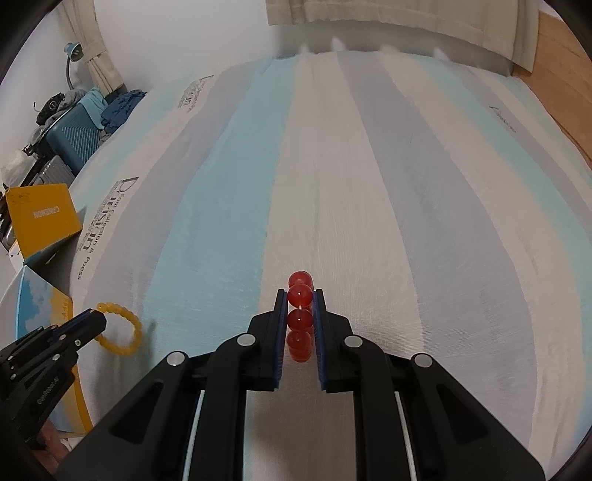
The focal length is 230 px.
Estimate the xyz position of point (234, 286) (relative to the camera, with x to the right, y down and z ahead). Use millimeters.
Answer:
(-70, 46, 224)

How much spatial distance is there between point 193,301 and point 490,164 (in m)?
0.512

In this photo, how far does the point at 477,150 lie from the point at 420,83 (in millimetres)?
355

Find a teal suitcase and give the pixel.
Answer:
(72, 139)

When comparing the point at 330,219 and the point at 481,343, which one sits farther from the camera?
the point at 330,219

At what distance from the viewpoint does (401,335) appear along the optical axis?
176 mm

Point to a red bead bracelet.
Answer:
(300,294)

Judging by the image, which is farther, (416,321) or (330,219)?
(330,219)

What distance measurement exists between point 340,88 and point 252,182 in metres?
0.400

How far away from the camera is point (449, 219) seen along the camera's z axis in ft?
0.783

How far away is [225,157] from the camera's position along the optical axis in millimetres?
372

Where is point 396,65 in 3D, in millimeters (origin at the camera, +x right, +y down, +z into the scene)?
(328, -617, 574)

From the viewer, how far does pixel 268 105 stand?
1.586 feet

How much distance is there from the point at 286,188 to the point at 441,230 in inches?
8.06

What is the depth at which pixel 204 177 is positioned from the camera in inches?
13.60

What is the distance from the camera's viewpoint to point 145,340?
193mm

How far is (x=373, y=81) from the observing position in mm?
515

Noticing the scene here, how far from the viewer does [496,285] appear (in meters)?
0.181

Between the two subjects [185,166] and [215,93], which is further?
[215,93]
